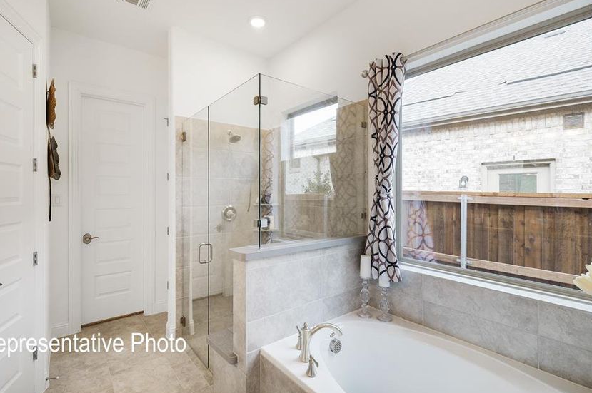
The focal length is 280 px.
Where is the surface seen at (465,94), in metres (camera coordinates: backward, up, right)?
(-1.76, 0.63, 1.04)

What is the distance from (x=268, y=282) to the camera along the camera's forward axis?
5.23ft

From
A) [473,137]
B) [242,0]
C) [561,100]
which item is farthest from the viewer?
[242,0]

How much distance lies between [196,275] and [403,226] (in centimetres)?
170

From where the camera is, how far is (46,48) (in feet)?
6.28

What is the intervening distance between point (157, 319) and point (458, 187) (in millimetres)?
3074

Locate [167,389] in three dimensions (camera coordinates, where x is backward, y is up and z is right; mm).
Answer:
(-1922, -1333, -890)

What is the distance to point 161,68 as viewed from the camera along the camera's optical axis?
3.09 metres

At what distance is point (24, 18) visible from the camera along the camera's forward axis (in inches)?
64.7

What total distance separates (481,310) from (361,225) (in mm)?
892

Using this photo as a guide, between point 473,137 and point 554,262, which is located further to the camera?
point 473,137

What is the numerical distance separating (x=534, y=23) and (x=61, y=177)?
361 centimetres

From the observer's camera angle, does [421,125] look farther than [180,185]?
No

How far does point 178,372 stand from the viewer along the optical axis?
2.12 meters

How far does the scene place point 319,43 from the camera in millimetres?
2547

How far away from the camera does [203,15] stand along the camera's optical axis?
2.35 m

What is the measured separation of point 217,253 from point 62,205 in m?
1.64

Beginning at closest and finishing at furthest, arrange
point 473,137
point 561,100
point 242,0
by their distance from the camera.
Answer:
point 561,100
point 473,137
point 242,0

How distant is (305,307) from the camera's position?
1769mm

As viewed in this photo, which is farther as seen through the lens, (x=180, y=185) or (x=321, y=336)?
(x=180, y=185)

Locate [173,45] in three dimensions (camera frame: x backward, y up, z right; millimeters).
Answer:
(-2485, 1362, -1104)

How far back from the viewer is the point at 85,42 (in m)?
2.64

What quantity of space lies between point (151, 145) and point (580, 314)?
352 cm
